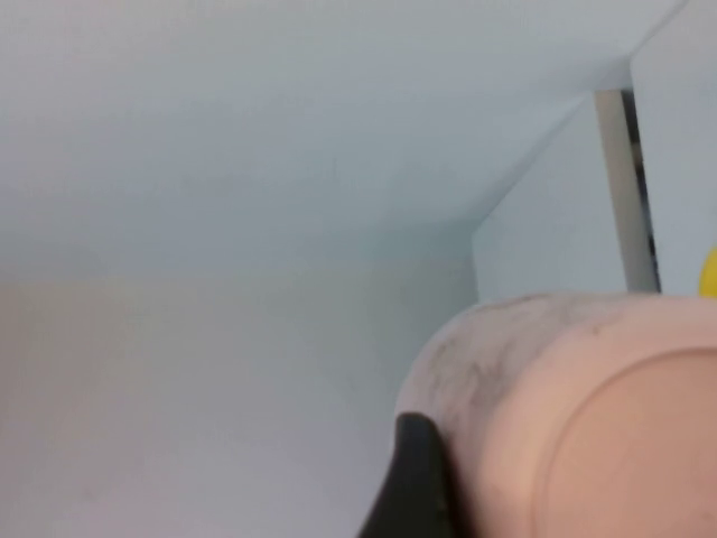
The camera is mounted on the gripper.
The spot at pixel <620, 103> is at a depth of 818 millimetres.
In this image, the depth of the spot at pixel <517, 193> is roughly 1105 millimetres.
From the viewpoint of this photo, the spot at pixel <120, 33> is 605 millimetres away.
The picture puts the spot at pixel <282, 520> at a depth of 1454 millimetres.
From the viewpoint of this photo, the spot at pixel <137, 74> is 675 millimetres away.
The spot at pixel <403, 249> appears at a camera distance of 1485 millimetres.
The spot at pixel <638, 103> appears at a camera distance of 703 millimetres.
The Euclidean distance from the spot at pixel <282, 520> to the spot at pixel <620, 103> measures 1070 millimetres.
